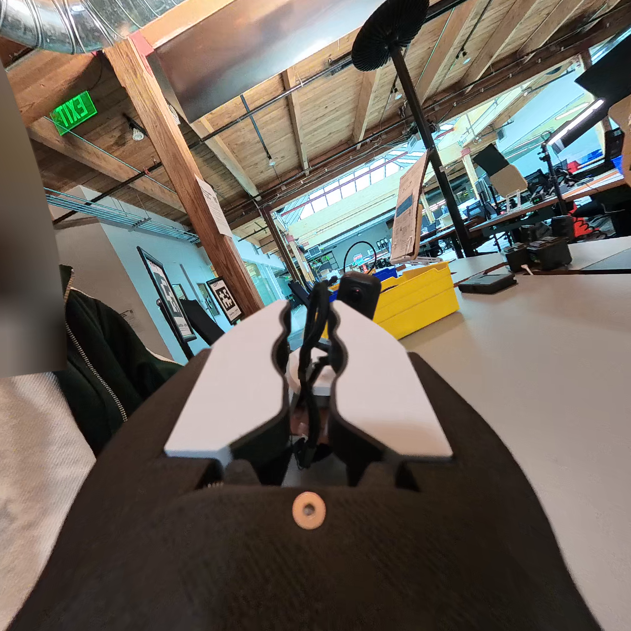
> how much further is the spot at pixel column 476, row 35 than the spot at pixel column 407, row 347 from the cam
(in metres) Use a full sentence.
Relative to the spot at pixel column 407, row 347, the spot at pixel column 476, row 35 is further back by 4.05 m.
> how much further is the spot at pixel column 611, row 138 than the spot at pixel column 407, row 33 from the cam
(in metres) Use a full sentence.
Relative to the spot at pixel column 407, row 33, the spot at pixel column 611, row 138 is further back by 1.11 m.
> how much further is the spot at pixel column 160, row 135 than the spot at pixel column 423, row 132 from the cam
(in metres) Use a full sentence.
Relative to the spot at pixel column 423, row 132, the spot at pixel column 160, row 135 is further back by 0.35 m.
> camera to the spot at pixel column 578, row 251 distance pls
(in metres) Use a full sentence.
The spot at pixel column 578, row 251 lies at roughly 0.60 m from the camera.
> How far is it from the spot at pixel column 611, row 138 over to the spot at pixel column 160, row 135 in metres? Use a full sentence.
The distance separating the spot at pixel column 611, row 138 and the spot at pixel column 160, row 135 is roughly 3.81 m.
